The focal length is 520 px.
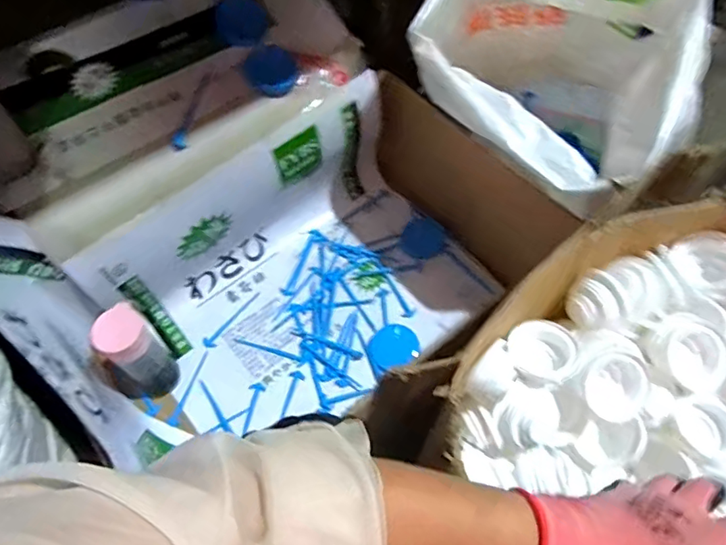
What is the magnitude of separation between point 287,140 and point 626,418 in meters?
0.591

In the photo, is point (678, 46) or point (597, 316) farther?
point (678, 46)

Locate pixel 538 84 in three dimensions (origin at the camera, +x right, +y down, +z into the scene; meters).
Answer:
(0.328, -0.355, 0.999)

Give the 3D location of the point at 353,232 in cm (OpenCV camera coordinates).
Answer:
(-2.0, -7.5, 99.5)

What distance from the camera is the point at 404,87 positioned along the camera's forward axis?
903 mm

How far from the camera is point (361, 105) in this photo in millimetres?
884

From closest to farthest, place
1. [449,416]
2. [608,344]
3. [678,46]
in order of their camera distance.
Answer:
[449,416], [608,344], [678,46]

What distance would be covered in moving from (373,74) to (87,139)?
456 millimetres

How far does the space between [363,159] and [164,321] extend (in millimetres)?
474

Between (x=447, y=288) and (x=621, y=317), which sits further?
(x=447, y=288)

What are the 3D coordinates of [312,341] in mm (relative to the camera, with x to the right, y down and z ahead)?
(-87, 117, 889)

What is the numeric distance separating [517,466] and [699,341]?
0.810 feet

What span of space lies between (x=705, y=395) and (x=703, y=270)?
5.89 inches

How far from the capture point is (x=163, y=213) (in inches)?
29.23

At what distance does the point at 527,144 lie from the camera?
0.710 meters

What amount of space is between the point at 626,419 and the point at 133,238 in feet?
2.168

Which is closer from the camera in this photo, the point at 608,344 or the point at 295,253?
the point at 608,344

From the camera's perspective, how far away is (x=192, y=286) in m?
0.906

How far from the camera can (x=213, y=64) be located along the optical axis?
758 mm

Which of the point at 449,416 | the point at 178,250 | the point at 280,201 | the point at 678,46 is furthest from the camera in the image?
the point at 280,201

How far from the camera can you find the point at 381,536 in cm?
29.1

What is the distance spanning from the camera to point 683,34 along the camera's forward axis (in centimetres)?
65.5

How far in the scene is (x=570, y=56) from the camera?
902 mm
